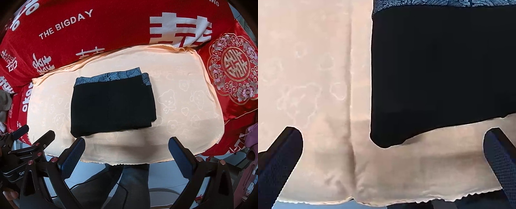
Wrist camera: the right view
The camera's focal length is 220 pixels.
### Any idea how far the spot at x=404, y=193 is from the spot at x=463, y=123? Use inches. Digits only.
5.5

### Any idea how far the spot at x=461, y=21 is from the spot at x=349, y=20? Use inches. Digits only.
7.2

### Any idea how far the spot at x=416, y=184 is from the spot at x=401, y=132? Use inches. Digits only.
3.6

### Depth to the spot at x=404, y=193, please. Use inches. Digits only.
12.8

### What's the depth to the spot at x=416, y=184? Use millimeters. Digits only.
322

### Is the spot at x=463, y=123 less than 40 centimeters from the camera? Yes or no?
yes

